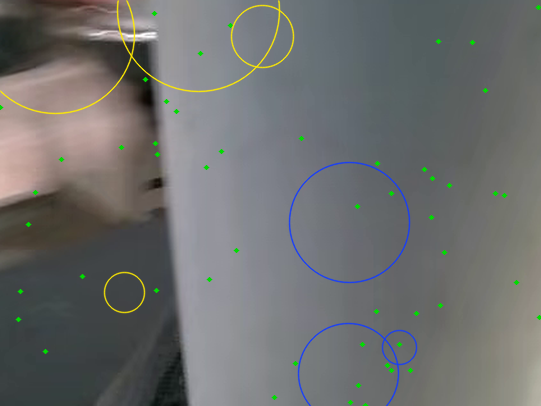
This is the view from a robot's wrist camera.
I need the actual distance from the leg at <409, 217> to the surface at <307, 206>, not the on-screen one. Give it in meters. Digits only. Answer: 0.010
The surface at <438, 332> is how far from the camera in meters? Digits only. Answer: 0.052
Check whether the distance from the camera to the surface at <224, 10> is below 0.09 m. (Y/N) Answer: Y.
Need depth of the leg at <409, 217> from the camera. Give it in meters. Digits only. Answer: 0.048
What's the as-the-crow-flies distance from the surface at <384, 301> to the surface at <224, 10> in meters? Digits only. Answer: 0.032
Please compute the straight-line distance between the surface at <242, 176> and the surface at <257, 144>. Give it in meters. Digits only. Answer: 0.004
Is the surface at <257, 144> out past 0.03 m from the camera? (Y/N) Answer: Y.
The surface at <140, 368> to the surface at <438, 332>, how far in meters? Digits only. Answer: 0.037
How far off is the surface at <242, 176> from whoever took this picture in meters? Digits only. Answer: 0.052
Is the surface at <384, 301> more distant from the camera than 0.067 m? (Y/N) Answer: N.
